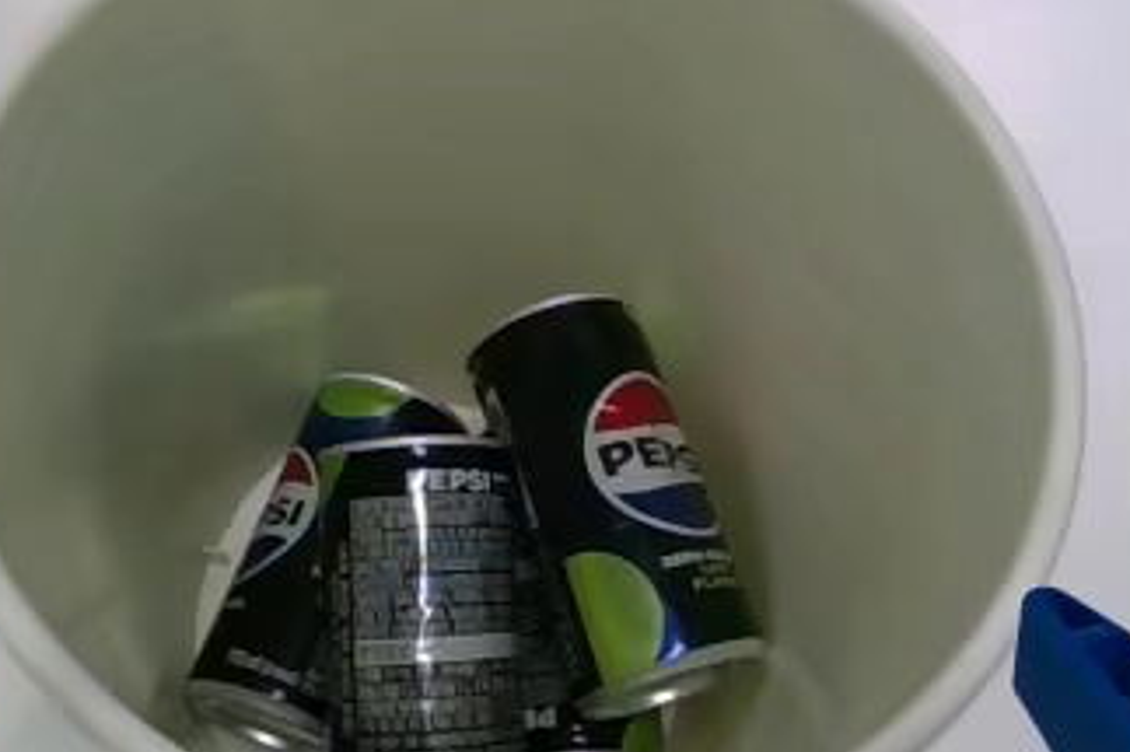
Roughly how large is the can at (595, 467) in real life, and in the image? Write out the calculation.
Real size ~ 10.9 cm
Edge pixels: (536, 304), (680, 699)
Apparent size = sqrt((680 - 536)**2 + (699 - 304)**2) = 420 px
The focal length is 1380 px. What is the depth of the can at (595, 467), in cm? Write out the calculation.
Distance from the camera = focal length * real size / apparent size = 1380 * 10.9 / 420 = 35.8 cm
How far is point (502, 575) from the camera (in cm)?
36.5
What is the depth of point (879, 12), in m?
0.284
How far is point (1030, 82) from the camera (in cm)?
58.0
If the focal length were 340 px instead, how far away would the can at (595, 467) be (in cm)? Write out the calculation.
Distance from the camera = focal length * real size / apparent size = 340 * 10.9 / 420 = 8.8 cm
